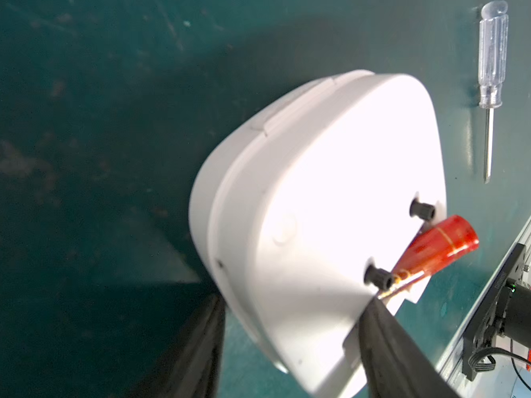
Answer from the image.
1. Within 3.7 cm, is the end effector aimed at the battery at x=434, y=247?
Nope
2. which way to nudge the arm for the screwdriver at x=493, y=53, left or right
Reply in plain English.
Right, I think.
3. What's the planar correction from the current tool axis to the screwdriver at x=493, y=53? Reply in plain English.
The in-plane displacement from the gripper axis to the screwdriver at x=493, y=53 amounts to 15.0 cm to the right and 6.6 cm up.
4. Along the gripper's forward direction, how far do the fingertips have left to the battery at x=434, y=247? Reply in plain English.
1.7 cm along the approach axis.
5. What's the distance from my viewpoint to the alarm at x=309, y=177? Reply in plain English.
It's 6.8 cm away.
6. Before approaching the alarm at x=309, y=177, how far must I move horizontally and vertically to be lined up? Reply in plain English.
Go 0.4 cm to the right and 5.4 cm up.
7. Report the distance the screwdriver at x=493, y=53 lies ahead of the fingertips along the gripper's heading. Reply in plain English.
Looks like 14.9 cm.
